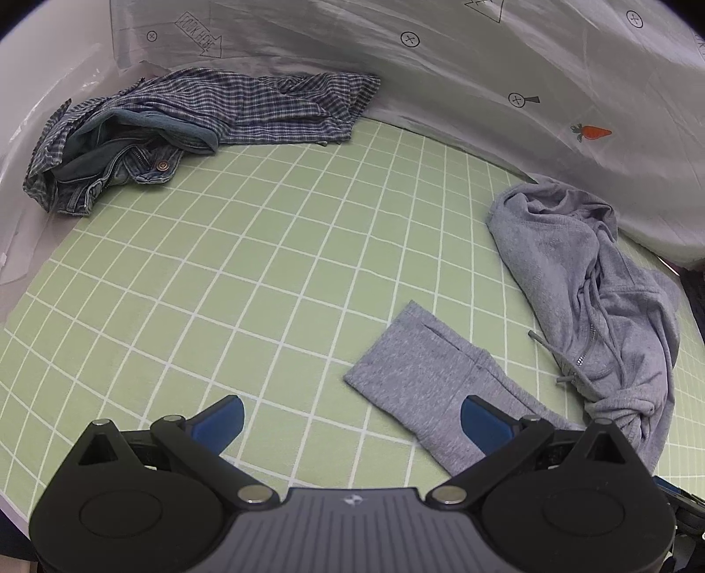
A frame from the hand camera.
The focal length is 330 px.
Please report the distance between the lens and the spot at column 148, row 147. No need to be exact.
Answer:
About 31 centimeters
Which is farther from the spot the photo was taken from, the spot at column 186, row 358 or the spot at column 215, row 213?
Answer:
The spot at column 215, row 213
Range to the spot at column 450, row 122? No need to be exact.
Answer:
About 47 centimeters
